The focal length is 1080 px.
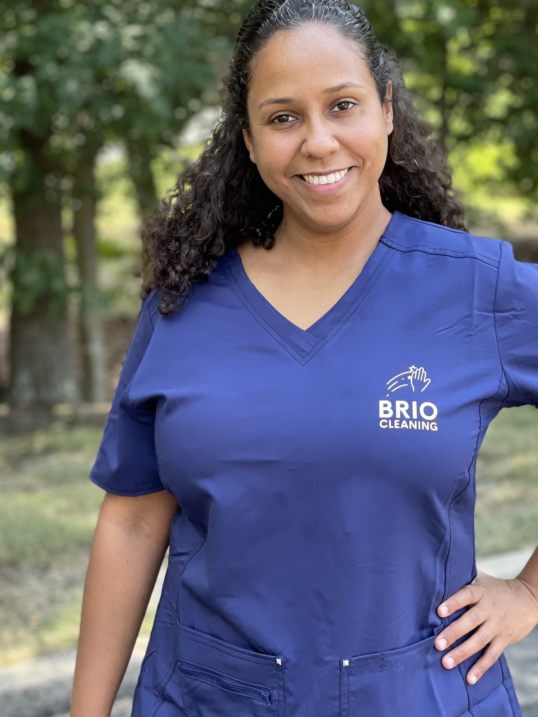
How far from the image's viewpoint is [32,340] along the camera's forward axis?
1018 centimetres

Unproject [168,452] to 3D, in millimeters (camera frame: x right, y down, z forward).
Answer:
(-157, 148, 1701)

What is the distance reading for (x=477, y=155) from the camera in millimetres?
13733

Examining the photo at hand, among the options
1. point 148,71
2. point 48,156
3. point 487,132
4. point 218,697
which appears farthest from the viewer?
point 487,132

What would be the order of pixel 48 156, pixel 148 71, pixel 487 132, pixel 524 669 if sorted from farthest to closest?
pixel 487 132 → pixel 48 156 → pixel 148 71 → pixel 524 669

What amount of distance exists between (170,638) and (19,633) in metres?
2.82

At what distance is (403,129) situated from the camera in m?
2.01

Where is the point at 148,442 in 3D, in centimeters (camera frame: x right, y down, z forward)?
(-21, 14, 185)

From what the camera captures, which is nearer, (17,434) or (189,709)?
(189,709)

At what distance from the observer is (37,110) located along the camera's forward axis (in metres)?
8.38

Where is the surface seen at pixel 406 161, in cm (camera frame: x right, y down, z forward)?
(25, -36, 198)

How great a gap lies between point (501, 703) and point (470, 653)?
0.43 feet

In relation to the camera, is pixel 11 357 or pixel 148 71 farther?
pixel 11 357

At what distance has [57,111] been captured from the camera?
8.52 metres

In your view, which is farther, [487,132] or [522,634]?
[487,132]

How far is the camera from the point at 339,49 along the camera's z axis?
1.74 meters

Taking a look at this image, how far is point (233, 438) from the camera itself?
64.1 inches

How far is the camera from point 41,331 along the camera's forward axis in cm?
1013

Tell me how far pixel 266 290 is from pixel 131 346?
0.27 meters

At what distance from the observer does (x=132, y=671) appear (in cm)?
419

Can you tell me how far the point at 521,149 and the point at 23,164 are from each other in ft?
17.6

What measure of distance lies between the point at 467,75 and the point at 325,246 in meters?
9.18

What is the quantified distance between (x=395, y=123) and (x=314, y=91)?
0.31m
